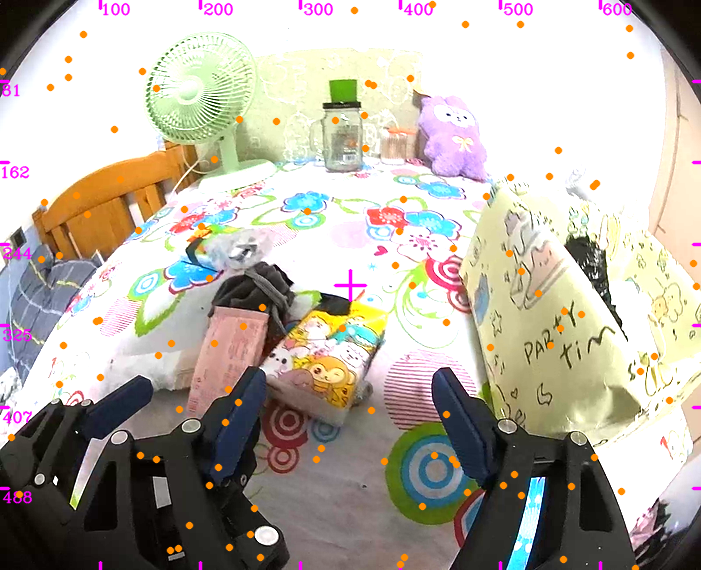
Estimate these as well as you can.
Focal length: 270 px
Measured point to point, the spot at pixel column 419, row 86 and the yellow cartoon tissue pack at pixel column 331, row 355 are 629 millimetres apart.
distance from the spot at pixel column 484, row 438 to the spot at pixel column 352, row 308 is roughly 114 millimetres
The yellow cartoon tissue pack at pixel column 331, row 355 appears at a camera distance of 138 millimetres.
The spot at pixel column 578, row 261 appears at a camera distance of 139 millimetres.
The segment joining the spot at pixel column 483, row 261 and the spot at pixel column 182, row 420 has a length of 219 millimetres.
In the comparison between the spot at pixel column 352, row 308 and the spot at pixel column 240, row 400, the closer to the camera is the spot at pixel column 240, row 400.
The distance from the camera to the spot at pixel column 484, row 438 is 67 millimetres.
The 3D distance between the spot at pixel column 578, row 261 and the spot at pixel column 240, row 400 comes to 219 millimetres.
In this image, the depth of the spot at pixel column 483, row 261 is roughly 160 millimetres.
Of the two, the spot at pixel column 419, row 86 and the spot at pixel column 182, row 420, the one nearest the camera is the spot at pixel column 182, row 420.
